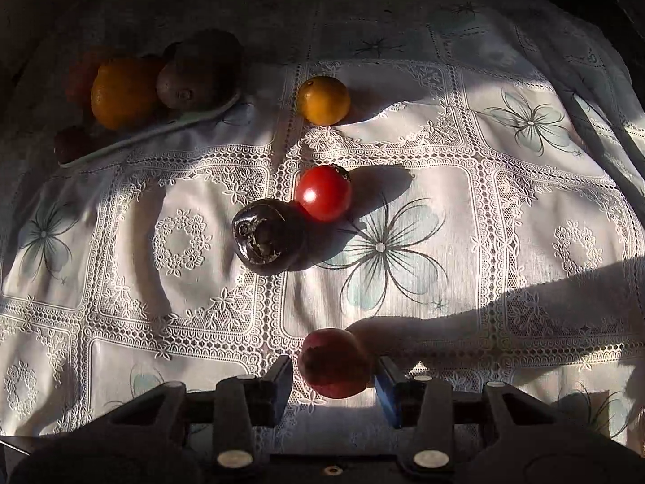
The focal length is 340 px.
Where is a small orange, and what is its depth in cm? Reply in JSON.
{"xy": [324, 100], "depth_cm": 20.4}
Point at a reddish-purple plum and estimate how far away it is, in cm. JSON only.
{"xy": [335, 369], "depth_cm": 15.8}
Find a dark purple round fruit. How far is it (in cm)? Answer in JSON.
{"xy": [267, 237], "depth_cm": 18.0}
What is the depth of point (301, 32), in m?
0.291
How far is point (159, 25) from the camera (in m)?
0.344
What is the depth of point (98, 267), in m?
0.195
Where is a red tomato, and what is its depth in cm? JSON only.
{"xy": [324, 193], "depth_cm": 18.1}
